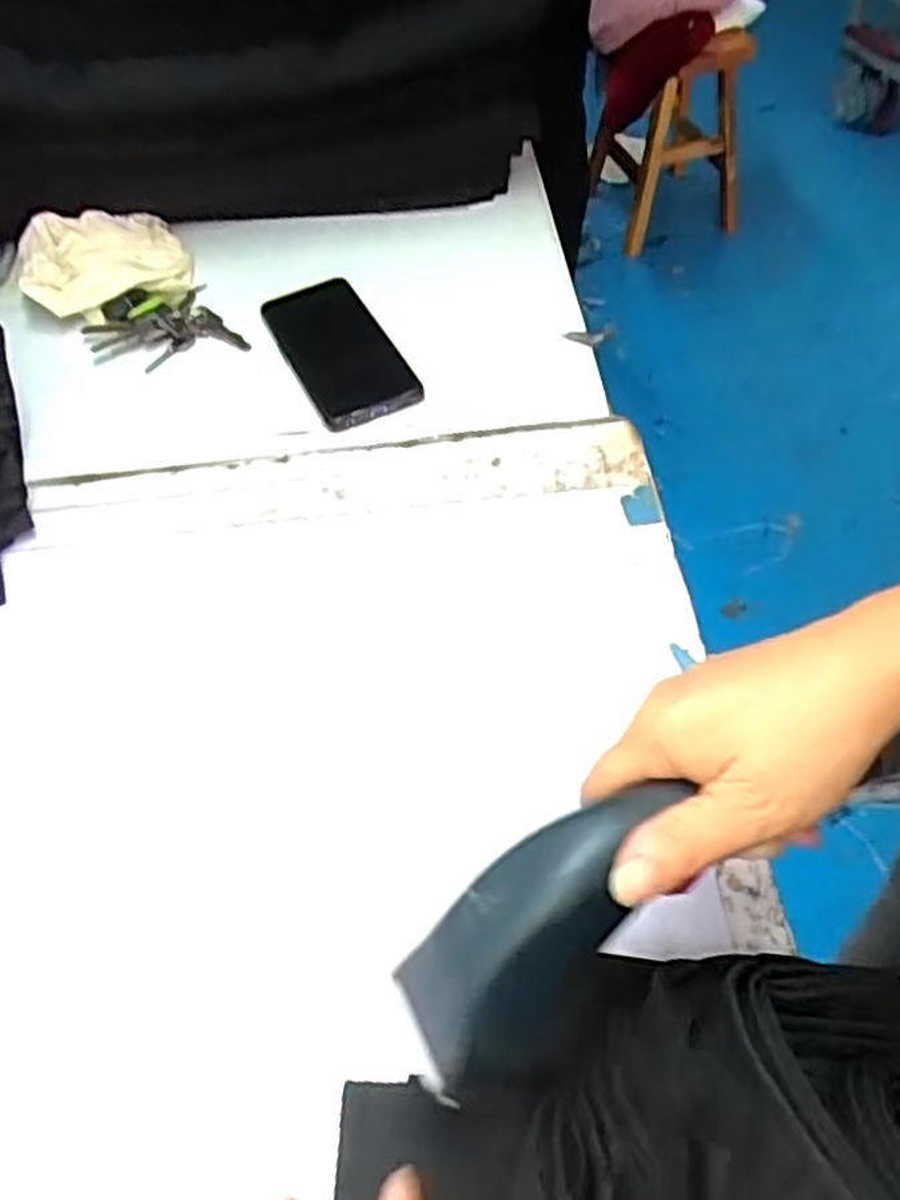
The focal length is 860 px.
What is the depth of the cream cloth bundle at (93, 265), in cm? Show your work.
Edge pixels: (15, 271), (192, 262)
Real size parallel to the image plane ~ 14.8 cm
Size in pixels = sqrt((192 - 15)**2 + (271 - 262)**2) = 177 px
Distance = focal length * real size / size in pixels = 860 * 14.8 / 177 = 71.9 cm
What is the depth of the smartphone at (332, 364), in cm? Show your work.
Edge pixels: (302, 289), (381, 418)
Real size parallel to the image plane ~ 11.5 cm
Size in pixels = sqrt((381 - 302)**2 + (418 - 289)**2) = 151 px
Distance = focal length * real size / size in pixels = 860 * 11.5 / 151 = 65.5 cm
